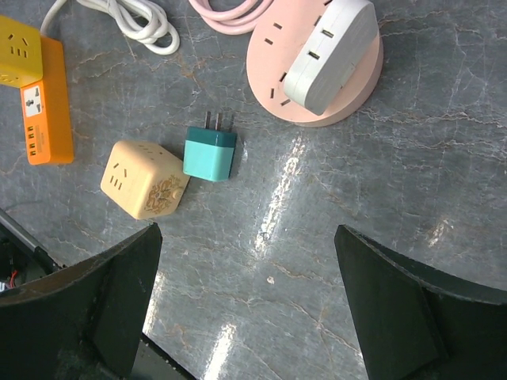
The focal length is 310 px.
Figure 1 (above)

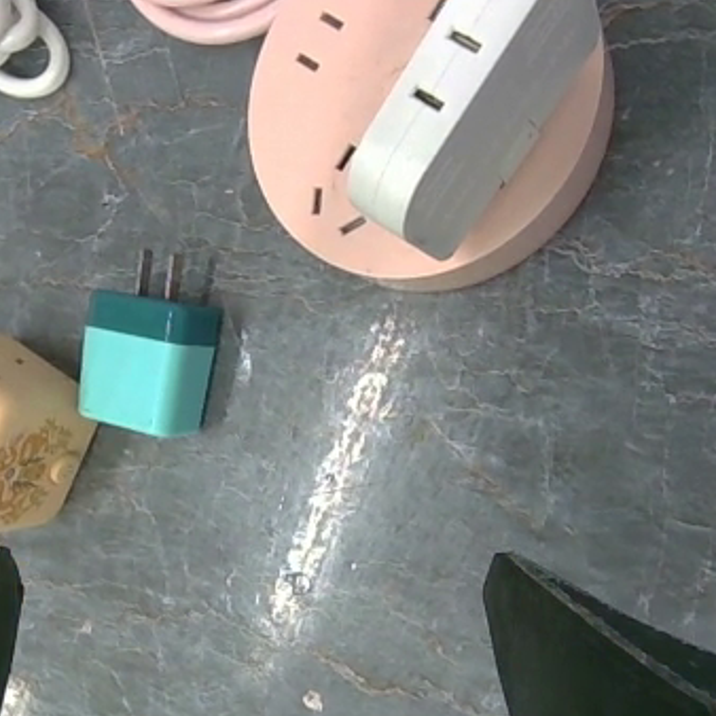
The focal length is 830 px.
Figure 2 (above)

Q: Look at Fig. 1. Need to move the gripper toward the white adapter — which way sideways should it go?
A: right
